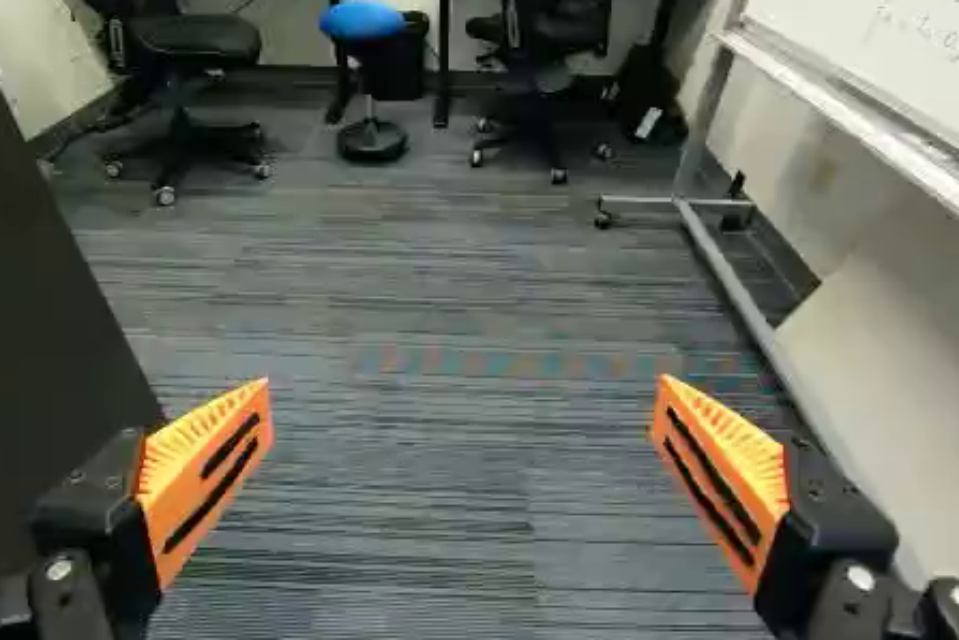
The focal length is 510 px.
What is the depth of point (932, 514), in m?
0.91
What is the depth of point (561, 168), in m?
2.12
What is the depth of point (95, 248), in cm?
169.5
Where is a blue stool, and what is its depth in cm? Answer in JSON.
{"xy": [361, 26], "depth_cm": 184.2}
